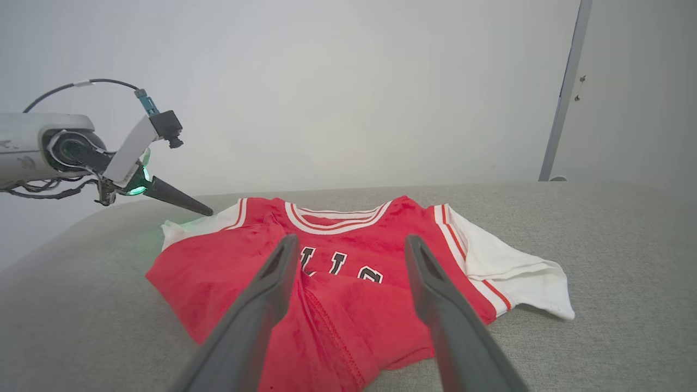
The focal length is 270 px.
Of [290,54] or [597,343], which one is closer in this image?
[597,343]

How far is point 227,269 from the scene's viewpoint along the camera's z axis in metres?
0.246

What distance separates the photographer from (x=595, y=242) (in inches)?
10.94

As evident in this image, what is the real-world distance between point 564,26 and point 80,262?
879 millimetres

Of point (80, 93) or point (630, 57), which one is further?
point (80, 93)

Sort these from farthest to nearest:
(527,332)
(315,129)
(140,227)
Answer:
(315,129)
(140,227)
(527,332)

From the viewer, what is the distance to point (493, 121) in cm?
53.5

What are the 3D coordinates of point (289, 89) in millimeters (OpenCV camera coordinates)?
(-119, -217, 549)

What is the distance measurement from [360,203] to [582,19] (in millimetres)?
517

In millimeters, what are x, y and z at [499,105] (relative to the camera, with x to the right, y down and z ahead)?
(294, -176, 521)

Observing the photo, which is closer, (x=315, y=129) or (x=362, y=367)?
(x=362, y=367)

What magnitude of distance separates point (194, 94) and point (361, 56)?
0.364 meters

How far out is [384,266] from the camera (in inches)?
10.00

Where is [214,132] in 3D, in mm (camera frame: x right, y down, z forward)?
(-302, -143, 607)

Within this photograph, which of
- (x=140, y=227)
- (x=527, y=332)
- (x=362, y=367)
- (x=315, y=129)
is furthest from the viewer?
(x=315, y=129)

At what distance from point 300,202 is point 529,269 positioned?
319 mm

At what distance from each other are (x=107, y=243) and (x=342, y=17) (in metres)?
0.559

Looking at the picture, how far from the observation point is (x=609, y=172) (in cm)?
59.5

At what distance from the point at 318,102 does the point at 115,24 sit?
0.439 metres

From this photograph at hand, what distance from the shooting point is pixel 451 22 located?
46.8 cm

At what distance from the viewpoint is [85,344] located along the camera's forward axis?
257 mm

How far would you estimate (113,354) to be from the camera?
0.242 metres

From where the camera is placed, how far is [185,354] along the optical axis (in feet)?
0.756
